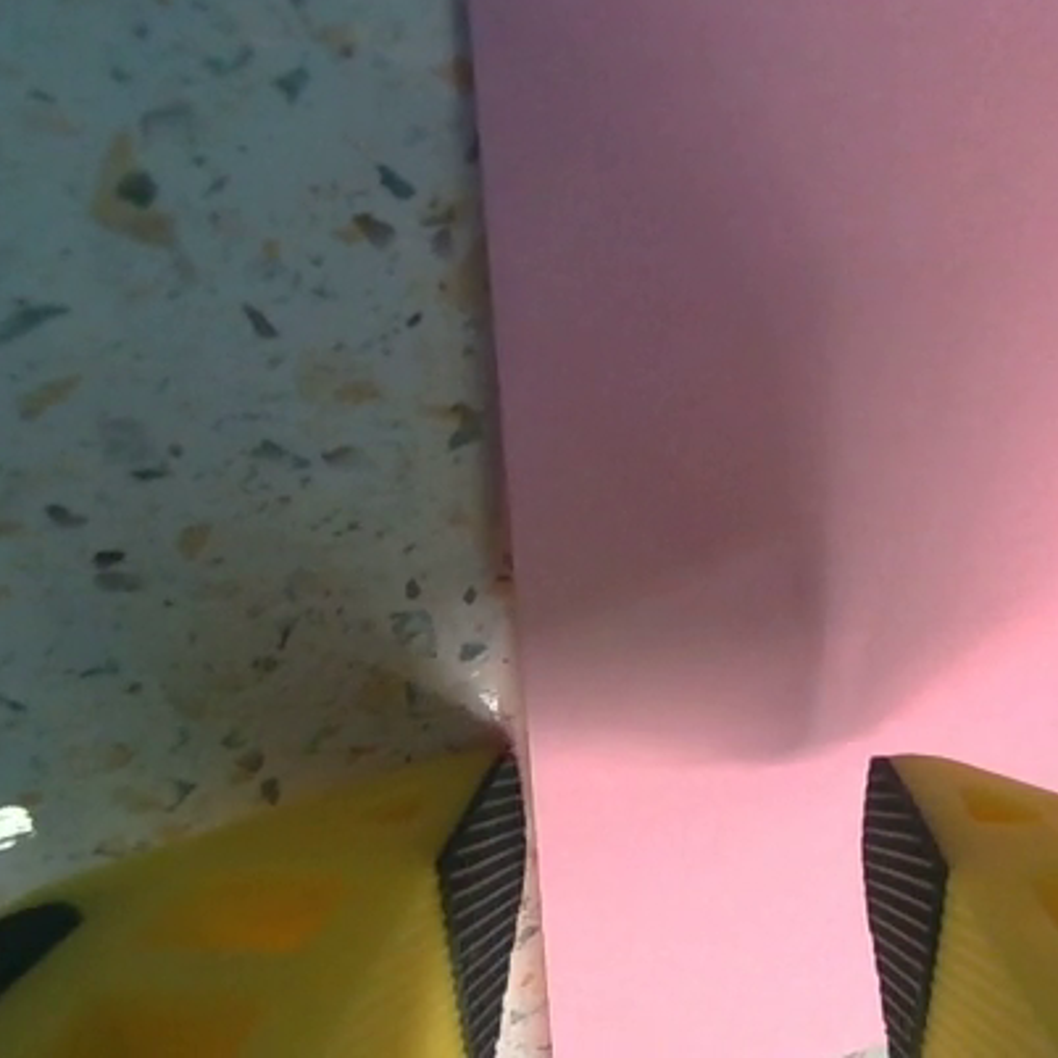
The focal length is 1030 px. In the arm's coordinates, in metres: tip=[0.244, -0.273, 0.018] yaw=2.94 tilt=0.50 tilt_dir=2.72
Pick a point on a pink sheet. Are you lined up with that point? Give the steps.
Pink sheet: at (951, 143)
Spot straight below the gripper: (654, 738)
Error right in the picture ≈ 0.027 m
Error up in the picture ≈ 0.054 m
Picture right, in the arm's axes = (cos(yaw), sin(yaw)) = (cos(2.94), sin(2.94)) = (-0.980, 0.200)
Picture up, in the arm's axes = (-sin(yaw), cos(yaw)) = (-0.200, -0.980)
Move = error right × picture right + error up × picture up = 0.027 × (-0.980, 0.200) + 0.054 × (-0.200, -0.980) = (-0.037, -0.048) m
Target = tip + move = (0.244, -0.273) + (-0.037, -0.048) = (0.207, -0.321) m
Length of the move = √((-0.037)² + (-0.048)²) = 0.061 m
Lined up (within 0.02 m)? 0.061 ≥ 0.02, so no
